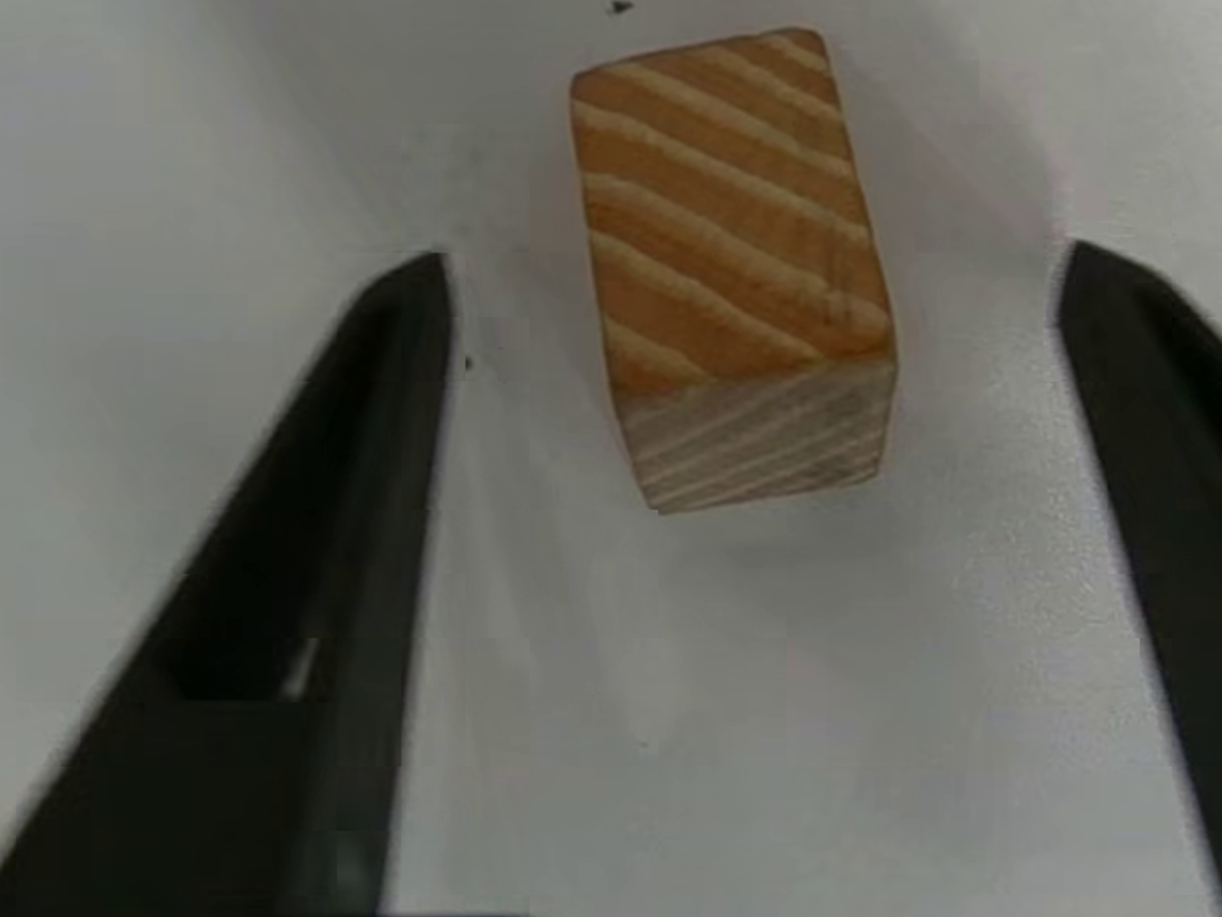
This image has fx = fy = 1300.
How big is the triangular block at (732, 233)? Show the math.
Actual size ~ 4.7 cm
Opposite edges: (703, 43), (773, 497)
Size in the image = sqrt((773 - 703)**2 + (497 - 43)**2) = 459 px
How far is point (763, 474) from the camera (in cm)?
13.3
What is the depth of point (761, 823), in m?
0.15
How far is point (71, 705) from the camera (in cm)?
14.5
